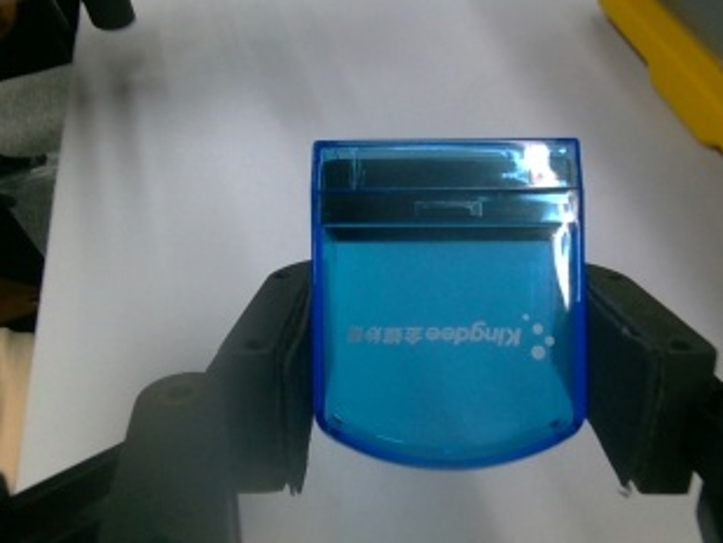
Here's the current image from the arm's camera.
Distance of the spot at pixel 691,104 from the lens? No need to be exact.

Roughly 24 centimeters from the viewpoint.

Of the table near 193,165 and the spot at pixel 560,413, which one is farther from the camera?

It would be the table near 193,165.

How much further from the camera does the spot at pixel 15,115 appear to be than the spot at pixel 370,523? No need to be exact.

Around 126 centimeters, I think.

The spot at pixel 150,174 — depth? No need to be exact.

I'd estimate 28 centimeters.

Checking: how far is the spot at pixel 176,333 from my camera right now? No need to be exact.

It's roughly 22 centimeters from the lens.

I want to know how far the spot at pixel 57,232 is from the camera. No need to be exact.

That's 27 centimeters.

